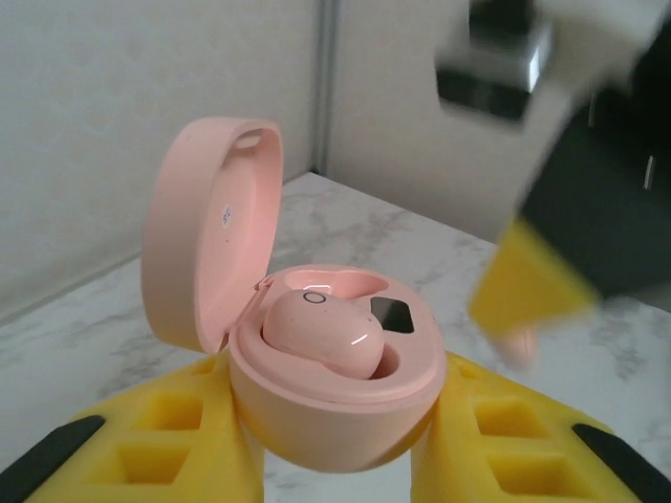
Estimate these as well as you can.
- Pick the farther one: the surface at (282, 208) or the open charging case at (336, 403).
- Between the surface at (282, 208) and the open charging case at (336, 403), the object deeper in the scene is the surface at (282, 208).
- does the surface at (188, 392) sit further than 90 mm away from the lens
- no
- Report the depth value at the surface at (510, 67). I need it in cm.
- From the lens, the surface at (510, 67) is about 15.1 cm away.
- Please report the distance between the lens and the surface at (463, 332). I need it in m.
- The distance from the camera to the surface at (463, 332) is 0.516 m.
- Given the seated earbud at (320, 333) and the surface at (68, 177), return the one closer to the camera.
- Checking the seated earbud at (320, 333) against the surface at (68, 177), the one with less depth is the seated earbud at (320, 333).
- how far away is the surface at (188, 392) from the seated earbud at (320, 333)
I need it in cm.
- The seated earbud at (320, 333) and the surface at (188, 392) sit about 2.5 cm from each other.
